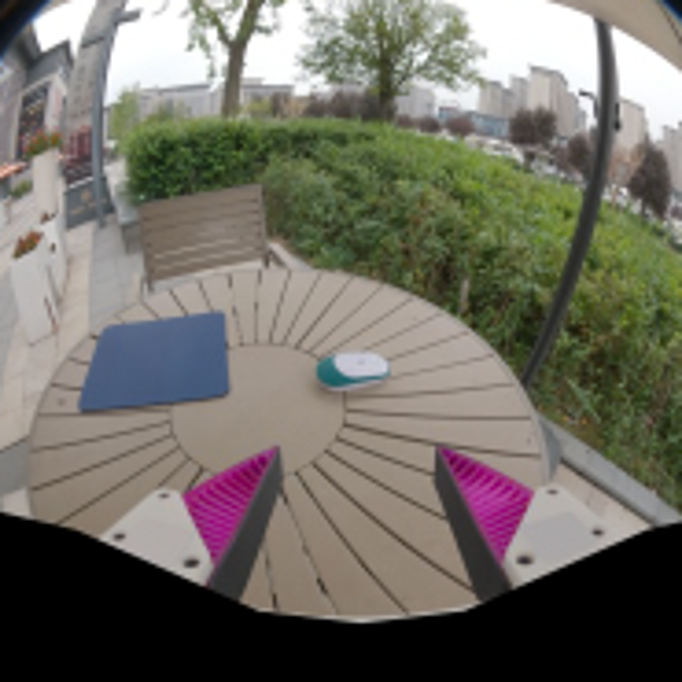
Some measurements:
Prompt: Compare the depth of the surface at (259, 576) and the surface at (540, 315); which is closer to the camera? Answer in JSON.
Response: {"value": "surface at (259, 576)"}

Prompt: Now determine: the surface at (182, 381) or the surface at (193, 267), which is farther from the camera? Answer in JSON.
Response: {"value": "surface at (193, 267)"}

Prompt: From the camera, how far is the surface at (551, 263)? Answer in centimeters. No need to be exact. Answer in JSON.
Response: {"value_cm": 127}

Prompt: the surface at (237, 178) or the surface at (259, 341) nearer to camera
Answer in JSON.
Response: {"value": "surface at (259, 341)"}

